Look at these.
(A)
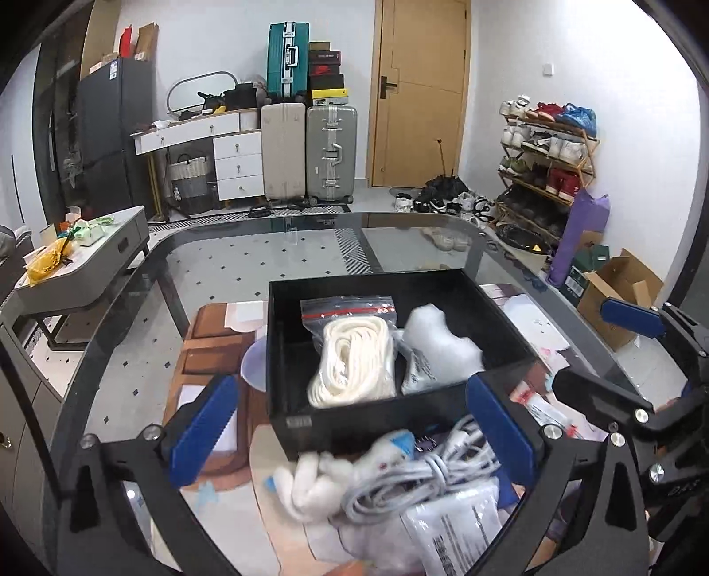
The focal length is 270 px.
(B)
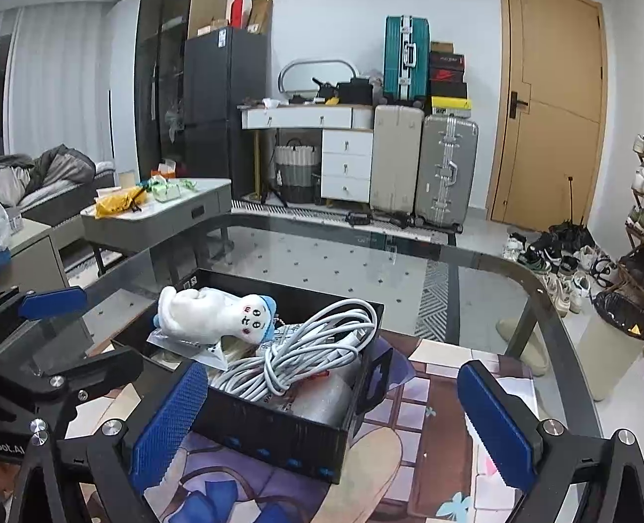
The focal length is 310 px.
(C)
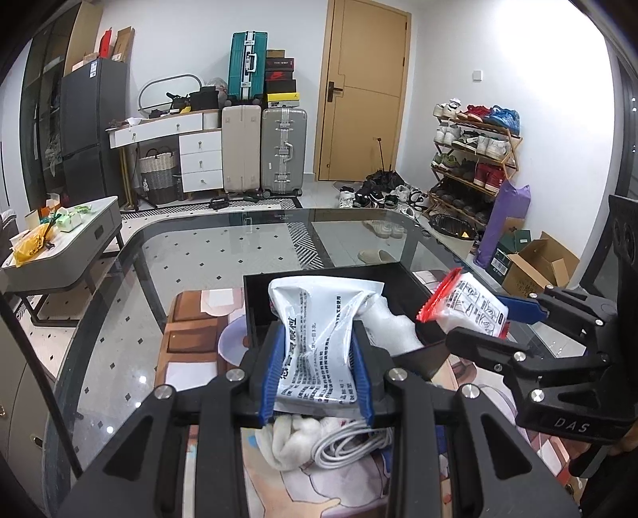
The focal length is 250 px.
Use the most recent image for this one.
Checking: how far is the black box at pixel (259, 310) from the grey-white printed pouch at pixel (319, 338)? 14.8 centimetres
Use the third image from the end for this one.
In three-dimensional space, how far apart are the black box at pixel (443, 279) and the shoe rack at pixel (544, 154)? 153.7 centimetres
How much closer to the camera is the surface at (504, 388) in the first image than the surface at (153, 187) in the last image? 148.9 centimetres
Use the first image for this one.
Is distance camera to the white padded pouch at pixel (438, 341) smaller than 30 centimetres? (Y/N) Y
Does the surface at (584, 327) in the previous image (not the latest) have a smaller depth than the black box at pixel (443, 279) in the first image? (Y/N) N
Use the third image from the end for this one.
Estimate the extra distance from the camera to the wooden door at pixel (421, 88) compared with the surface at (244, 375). 162.4 centimetres
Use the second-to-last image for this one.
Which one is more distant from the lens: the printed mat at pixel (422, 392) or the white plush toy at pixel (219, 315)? the printed mat
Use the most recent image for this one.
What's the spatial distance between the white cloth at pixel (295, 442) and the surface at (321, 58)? 258.0 centimetres
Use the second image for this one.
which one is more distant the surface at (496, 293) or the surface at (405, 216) the surface at (405, 216)
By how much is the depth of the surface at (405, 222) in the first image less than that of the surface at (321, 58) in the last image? 111.0 centimetres
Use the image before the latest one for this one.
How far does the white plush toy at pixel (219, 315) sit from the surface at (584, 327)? 141.4 centimetres
